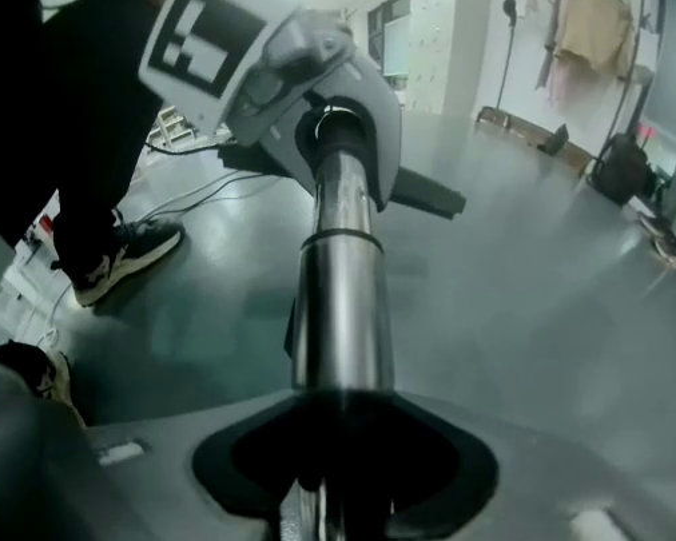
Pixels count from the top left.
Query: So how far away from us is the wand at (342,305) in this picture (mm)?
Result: I'd say 90 mm.
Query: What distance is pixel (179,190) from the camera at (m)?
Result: Around 0.601 m.
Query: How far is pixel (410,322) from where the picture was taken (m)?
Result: 0.232 m or so.
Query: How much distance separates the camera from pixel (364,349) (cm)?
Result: Roughly 8.3 cm.
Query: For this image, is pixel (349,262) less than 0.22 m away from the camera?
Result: Yes.
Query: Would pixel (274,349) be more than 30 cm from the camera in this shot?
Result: No.
